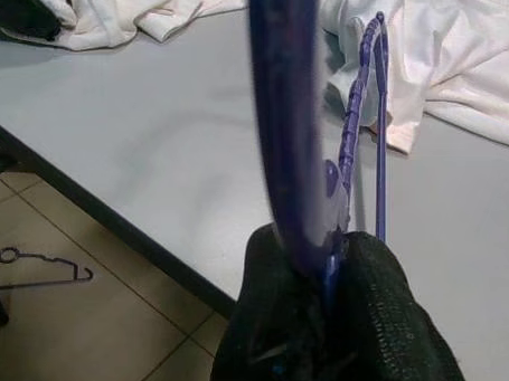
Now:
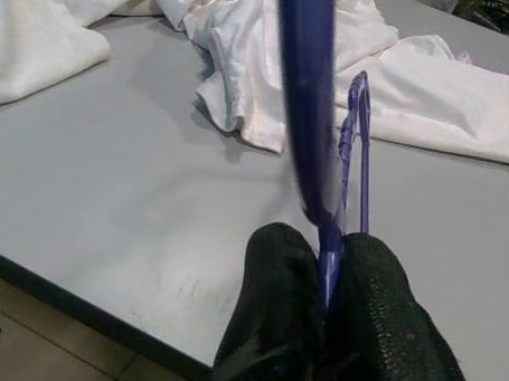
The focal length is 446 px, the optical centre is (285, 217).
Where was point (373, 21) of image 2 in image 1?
[507, 9]
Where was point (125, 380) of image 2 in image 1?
[198, 336]
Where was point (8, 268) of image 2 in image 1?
[157, 247]
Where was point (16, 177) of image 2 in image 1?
[162, 157]
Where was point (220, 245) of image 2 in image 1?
hidden
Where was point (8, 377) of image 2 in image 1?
[96, 317]
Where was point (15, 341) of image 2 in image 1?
[103, 286]
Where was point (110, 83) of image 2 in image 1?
[242, 65]
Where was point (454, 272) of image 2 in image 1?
out of view
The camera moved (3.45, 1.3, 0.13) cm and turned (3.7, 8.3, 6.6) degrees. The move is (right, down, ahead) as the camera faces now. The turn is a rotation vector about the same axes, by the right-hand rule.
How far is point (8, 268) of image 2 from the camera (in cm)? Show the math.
Match in image 1: (157, 247)
Lens distortion: small
Without the rotation = (157, 247) rotated by (-3.7, -8.3, -6.6) degrees = (89, 298)
Parallax in x = 89 - 8 = 81 px
Pixels from centre = 89 - 285 = -196 px
Depth = (focal length × move right - pixels from centre × move ahead) / parallax = (446 × 3.45 - (-196) × 0.13) / 81 = (1538.7 - (-25.48)) / 81 = 1564.18 / 81 = 19.3 cm
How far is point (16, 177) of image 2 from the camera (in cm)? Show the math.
Match in image 1: (162, 157)
Lens distortion: small
Without the rotation = (162, 157) rotated by (-3.7, -8.3, -6.6) degrees = (85, 203)
Parallax in x = 85 - 16 = 69 px
Pixels from centre = 85 - 285 = -200 px
Depth = (focal length × move right - pixels from centre × move ahead) / parallax = (446 × 3.45 - (-200) × 0.13) / 69 = (1538.7 - (-26)) / 69 = 1564.7 / 69 = 22.7 cm
